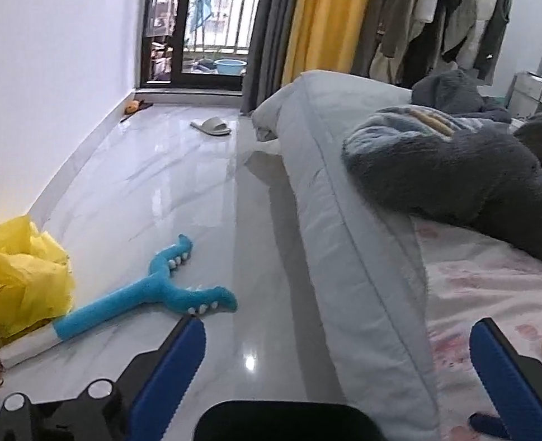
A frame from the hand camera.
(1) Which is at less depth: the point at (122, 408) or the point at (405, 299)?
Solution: the point at (122, 408)
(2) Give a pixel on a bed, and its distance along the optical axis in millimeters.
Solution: (371, 300), 417 millimeters
